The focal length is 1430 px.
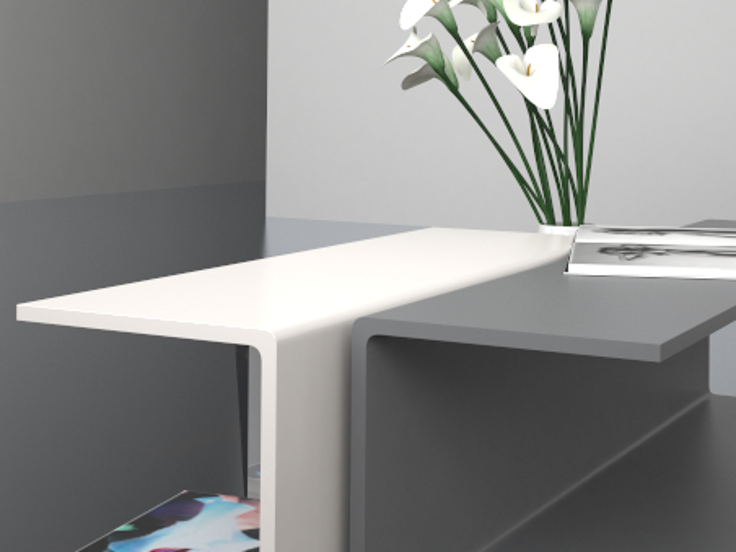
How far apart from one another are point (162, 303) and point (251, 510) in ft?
1.14

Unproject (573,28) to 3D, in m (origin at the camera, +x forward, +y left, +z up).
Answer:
(5.30, -0.77, 0.92)

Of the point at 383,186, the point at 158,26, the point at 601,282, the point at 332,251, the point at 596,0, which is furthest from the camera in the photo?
the point at 158,26

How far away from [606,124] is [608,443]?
3.39 meters

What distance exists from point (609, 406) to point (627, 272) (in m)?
0.39

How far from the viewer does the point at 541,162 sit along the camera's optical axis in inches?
95.5

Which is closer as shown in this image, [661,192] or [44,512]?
[44,512]

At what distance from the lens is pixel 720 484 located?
1940mm

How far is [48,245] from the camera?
16.0 ft

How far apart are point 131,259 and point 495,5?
2410mm

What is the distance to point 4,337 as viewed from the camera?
3.08 meters

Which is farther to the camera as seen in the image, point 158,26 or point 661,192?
point 158,26

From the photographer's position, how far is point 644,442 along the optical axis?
2158 mm

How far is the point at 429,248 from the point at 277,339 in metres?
0.70

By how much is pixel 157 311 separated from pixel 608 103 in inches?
161

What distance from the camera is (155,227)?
5.56 m

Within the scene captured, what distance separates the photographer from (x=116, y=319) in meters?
1.37

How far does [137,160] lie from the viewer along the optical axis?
24.6ft

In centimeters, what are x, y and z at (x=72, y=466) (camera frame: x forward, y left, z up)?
(206, 41, -26)

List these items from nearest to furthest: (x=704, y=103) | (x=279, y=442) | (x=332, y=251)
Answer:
(x=279, y=442) < (x=332, y=251) < (x=704, y=103)

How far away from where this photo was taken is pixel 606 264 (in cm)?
171

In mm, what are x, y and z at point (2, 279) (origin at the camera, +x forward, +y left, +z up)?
(4011, 1014, -6)

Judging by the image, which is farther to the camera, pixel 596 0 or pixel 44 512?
pixel 596 0
